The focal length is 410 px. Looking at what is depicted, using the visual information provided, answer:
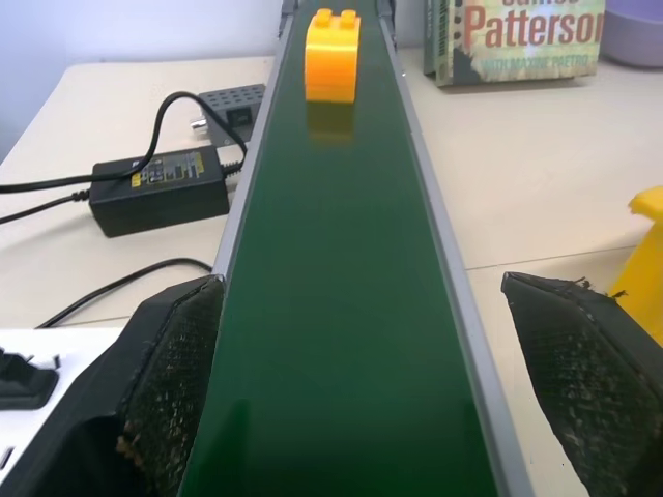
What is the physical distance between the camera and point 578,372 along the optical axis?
0.235ft

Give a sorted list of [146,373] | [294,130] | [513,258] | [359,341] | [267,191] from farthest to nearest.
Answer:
[513,258]
[294,130]
[267,191]
[359,341]
[146,373]

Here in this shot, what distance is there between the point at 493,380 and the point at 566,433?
5.2 cm

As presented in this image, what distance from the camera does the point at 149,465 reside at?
2.41 inches

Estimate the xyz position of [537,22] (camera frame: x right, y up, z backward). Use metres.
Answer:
(0.221, 0.246, -0.438)

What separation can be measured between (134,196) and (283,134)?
118 millimetres

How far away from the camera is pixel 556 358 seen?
78mm

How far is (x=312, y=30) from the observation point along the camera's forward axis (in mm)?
247

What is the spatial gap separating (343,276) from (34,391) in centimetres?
14.3

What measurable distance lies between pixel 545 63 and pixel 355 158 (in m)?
0.364

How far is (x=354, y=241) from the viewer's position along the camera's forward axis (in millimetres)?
171

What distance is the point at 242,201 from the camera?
7.48 inches

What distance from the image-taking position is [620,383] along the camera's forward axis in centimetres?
6.2

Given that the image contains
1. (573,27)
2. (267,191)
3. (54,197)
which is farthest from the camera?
(573,27)

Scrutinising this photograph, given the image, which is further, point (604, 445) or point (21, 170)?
point (21, 170)

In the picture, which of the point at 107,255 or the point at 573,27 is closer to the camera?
the point at 107,255

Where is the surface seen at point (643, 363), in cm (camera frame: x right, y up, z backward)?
(4.5, -1.7, -5.9)

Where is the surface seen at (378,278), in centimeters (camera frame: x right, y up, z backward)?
(1.8, -1.0, -15.7)

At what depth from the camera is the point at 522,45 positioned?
0.444 m

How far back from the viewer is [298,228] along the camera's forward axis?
0.178m

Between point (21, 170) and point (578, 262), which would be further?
point (21, 170)

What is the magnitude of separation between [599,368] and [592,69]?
52.0 centimetres

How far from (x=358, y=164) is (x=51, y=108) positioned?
1.359 ft
